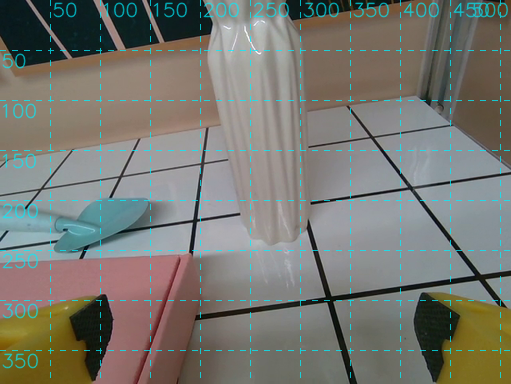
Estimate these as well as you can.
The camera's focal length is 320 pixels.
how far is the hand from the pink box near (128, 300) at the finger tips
It measures 11.5 centimetres.
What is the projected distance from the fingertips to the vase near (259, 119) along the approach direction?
Something like 11.9 centimetres.
